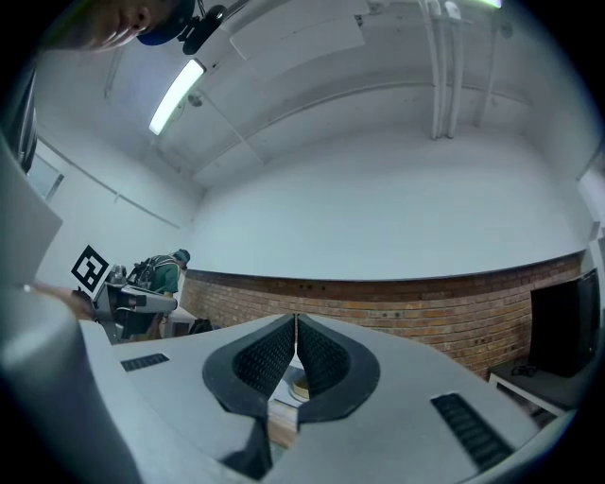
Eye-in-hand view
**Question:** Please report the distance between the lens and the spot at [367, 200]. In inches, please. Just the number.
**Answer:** 42.6

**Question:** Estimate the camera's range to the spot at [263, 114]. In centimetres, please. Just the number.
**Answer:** 139.0

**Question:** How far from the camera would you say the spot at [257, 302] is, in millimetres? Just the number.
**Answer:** 1301

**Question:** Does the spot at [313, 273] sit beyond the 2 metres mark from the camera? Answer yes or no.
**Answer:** No.

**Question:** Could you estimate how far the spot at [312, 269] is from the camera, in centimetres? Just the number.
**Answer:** 106.1

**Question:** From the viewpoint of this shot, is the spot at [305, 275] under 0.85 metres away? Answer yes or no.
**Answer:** No.

